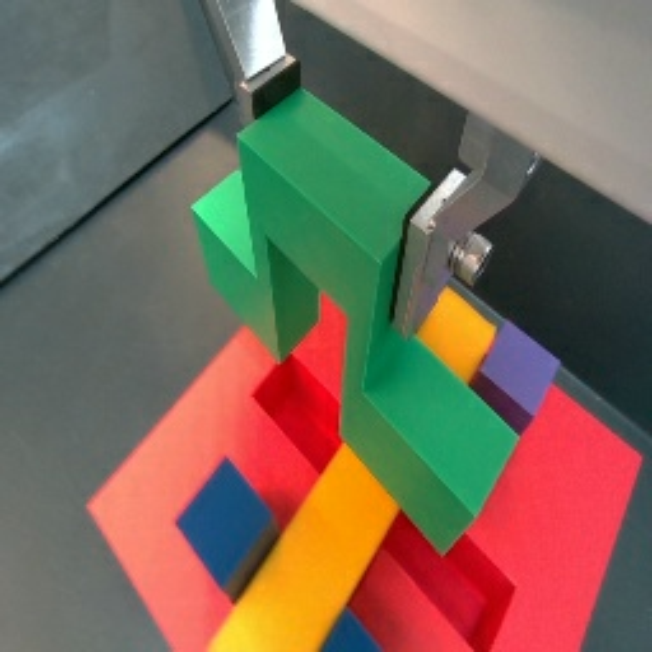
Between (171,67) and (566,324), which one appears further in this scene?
(171,67)

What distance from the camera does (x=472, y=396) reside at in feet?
0.51

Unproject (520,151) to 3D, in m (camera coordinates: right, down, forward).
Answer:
(0.045, -0.029, 0.088)

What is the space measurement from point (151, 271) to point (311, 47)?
0.678ft

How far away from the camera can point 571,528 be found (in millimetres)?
218

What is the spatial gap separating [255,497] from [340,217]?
102 mm

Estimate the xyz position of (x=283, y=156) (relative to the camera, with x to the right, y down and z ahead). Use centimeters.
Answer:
(-1.1, -4.1, 13.0)

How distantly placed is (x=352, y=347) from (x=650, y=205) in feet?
0.31

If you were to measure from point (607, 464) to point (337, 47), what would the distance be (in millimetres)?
295

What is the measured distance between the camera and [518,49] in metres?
0.06

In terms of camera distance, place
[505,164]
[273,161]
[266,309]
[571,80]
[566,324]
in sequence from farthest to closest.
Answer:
1. [566,324]
2. [266,309]
3. [273,161]
4. [505,164]
5. [571,80]

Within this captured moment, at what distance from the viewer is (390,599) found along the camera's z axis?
0.669 ft

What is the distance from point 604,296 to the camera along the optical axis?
271 millimetres

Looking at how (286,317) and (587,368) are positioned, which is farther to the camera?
(587,368)

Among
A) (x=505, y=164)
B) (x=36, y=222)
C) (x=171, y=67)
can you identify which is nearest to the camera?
(x=505, y=164)

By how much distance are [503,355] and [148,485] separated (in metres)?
0.20

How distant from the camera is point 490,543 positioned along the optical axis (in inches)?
8.47

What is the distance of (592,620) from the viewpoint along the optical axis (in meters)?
0.25

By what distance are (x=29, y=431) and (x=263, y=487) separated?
199 mm

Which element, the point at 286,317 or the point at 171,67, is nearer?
the point at 286,317

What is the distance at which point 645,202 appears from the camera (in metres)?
0.06

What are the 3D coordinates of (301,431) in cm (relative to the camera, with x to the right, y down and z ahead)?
(-1.2, 5.8, 29.1)

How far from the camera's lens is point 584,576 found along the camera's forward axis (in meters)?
0.21
